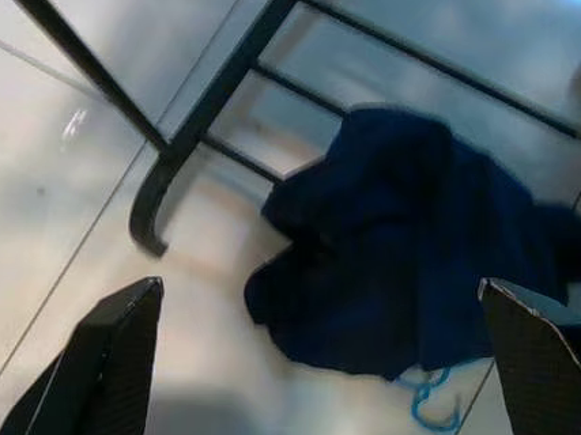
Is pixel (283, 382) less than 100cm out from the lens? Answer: Yes.
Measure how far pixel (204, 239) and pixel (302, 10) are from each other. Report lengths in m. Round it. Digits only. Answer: 0.35
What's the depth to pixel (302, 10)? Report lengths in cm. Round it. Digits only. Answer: 76
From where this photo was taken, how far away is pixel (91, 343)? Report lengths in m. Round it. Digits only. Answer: 0.08
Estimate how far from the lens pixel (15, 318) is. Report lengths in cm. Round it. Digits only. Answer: 67
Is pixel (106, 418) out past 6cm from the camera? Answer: Yes.
